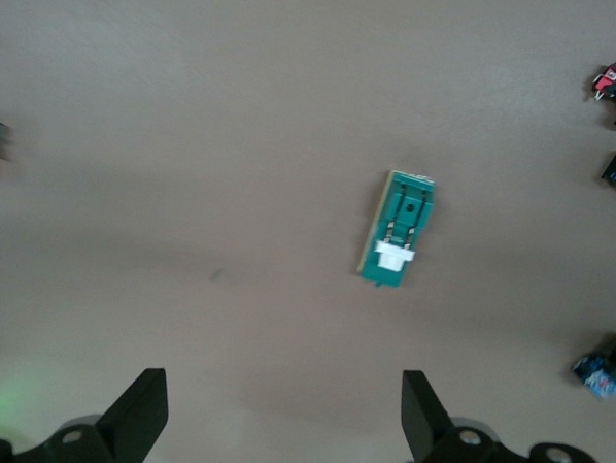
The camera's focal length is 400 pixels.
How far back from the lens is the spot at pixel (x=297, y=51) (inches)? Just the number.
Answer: 16.2
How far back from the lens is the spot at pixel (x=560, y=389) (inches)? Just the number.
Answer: 18.9
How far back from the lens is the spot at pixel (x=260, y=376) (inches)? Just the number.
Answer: 19.5
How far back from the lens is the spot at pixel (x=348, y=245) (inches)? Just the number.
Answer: 17.9
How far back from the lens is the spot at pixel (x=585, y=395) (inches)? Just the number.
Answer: 18.9
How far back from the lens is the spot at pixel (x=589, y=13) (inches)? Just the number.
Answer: 15.4
